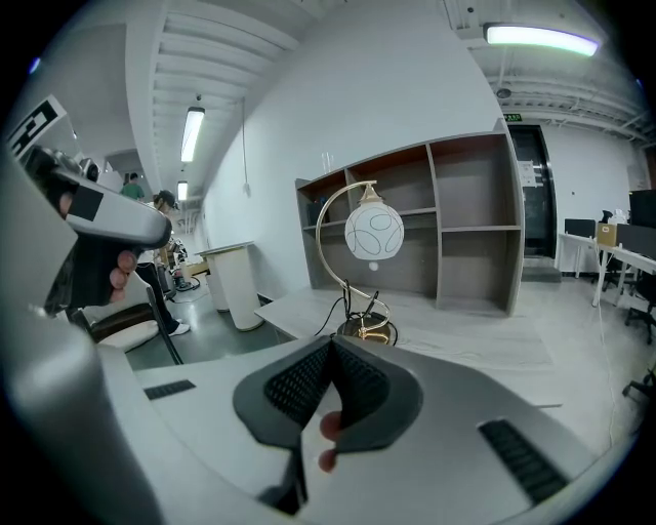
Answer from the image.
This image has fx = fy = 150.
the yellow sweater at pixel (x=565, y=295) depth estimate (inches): Not in the image.
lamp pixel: (x=373, y=233)
